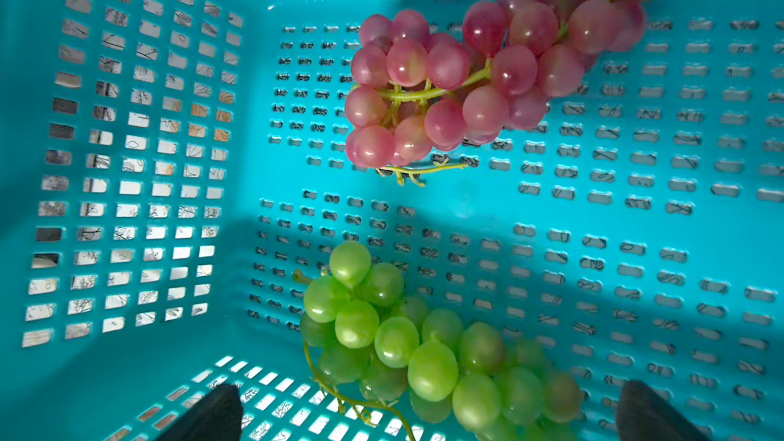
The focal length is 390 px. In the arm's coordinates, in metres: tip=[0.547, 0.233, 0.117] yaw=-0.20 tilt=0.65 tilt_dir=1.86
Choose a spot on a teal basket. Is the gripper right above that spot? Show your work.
Teal basket: at (719, 235)
Going straight down, the gripper lands at: (489, 324)
Gap right in the image ≈ 0.092 m
Gap up in the image ≈ 0.038 m
Image right, in the arm's axes = (cos(yaw), sin(yaw)) = (cos(-0.20), sin(-0.20)) = (0.980, -0.199)
Image up, in the arm's axes = (-sin(yaw), cos(yaw)) = (0.199, 0.980)
Move = gap right × image right + gap up × image up = 0.092 × (0.980, -0.199) + 0.038 × (0.199, 0.980) = (0.098, 0.019) m
New position = tip + move = (0.547, 0.233) + (0.098, 0.019) = (0.645, 0.252) m
Distance to move = √(0.098² + 0.019²) = 0.100 m
Lined up (within 0.02 m)? 0.100 ≥ 0.02, so no
